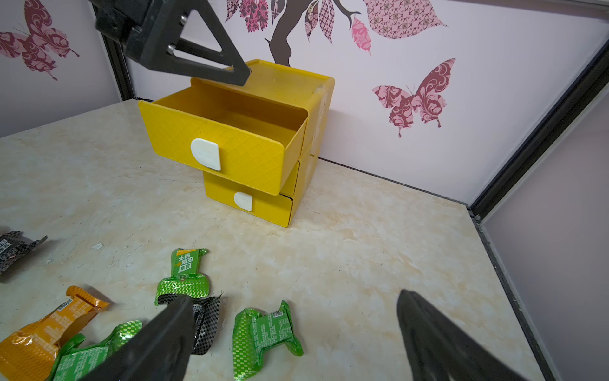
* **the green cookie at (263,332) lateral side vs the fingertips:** left
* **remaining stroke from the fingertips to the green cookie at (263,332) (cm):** 10.0
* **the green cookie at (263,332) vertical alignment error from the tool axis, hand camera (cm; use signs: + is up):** -19.0
